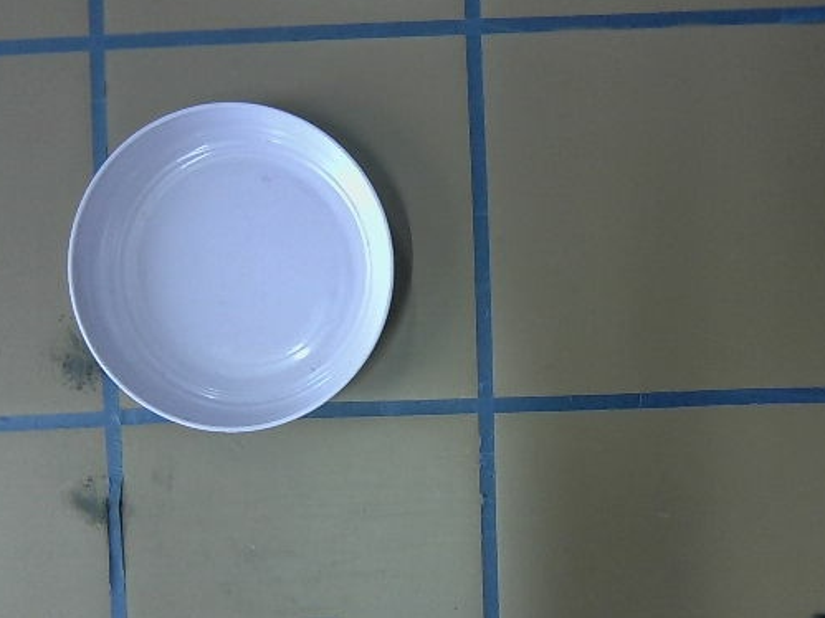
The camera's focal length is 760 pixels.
**Check whether the width of the lavender plate at (230, 263) is under 100 mm. Yes or no?**
no

**How far does the lavender plate at (230, 263) lie from the point of view of this shot? Report lengths in millimeters.**
484 mm

